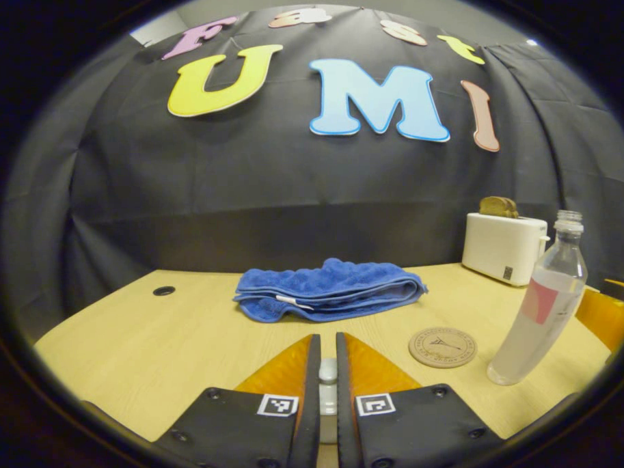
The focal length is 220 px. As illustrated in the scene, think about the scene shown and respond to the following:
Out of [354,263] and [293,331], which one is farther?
[354,263]

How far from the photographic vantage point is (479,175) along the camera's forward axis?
0.47m

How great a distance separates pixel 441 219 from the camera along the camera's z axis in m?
0.51

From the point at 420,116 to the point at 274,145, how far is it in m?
0.39

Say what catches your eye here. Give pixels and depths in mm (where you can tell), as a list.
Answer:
- clear uncapped water bottle [540, 311]
- round coaster [442, 346]: 206 mm
- light wooden table [162, 337]: 246 mm
- folded blue towel [329, 291]: 365 mm
- teapot lid [328, 372]: 89 mm

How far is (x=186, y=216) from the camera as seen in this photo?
513 mm

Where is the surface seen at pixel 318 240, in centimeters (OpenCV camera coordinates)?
(1.5, 1.7, 52.7)

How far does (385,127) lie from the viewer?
0.47 meters

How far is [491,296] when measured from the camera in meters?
0.31

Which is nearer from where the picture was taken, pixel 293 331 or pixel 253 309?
pixel 293 331

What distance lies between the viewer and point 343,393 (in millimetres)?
69

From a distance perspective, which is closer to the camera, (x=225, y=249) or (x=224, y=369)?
(x=224, y=369)

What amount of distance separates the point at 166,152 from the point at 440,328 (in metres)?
0.75

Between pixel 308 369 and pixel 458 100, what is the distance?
0.77m

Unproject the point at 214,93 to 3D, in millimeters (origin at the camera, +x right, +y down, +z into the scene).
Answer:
(-274, -436, 439)

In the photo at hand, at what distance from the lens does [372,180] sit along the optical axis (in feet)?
1.63

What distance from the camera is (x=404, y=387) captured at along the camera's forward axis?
0.07 meters

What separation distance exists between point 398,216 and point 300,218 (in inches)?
9.49
